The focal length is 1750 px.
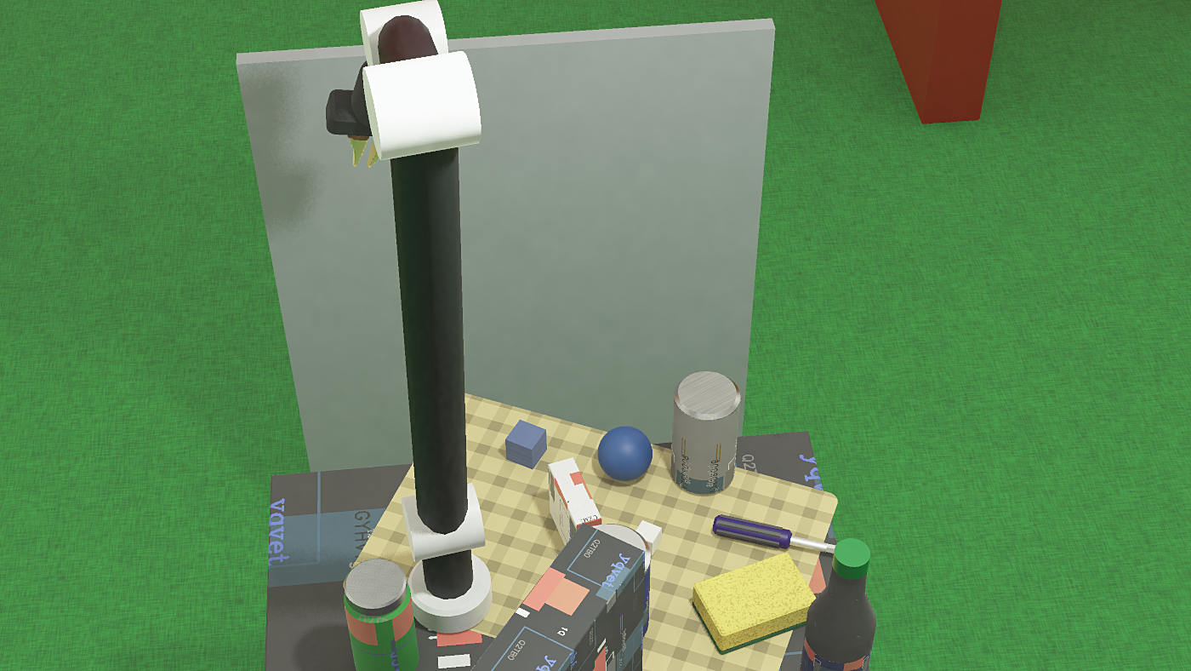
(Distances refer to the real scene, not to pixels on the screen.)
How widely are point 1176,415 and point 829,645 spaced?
1.378 m

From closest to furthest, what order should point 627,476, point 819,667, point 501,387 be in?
point 819,667 < point 627,476 < point 501,387

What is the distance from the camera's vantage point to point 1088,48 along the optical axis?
11.018 feet

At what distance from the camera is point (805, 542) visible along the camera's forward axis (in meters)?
1.735

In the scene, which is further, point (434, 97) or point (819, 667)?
point (819, 667)

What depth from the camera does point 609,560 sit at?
1389 mm

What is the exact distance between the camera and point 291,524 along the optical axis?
177.3 centimetres

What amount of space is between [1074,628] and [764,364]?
0.639m

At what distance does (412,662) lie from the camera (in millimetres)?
1628

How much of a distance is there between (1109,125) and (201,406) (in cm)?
169.3

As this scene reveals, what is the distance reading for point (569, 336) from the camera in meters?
2.225

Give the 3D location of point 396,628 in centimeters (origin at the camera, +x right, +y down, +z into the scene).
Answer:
(-17.9, 26.4, 157.5)

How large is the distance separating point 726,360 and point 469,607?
2.390 ft

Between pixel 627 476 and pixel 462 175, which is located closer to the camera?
pixel 627 476

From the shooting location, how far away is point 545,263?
2132 mm

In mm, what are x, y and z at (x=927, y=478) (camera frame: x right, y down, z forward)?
(493, 213, 2596)

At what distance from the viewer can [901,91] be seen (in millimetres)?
3264

